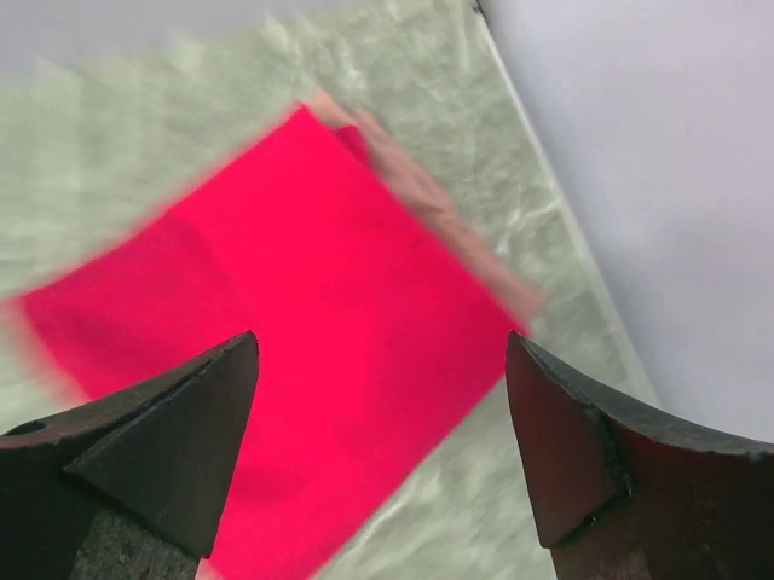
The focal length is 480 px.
**Question:** Work out how far the gripper fingertips are from the cloth seen at 294,248. Report lengths in cm.
**Answer:** 17.7 cm

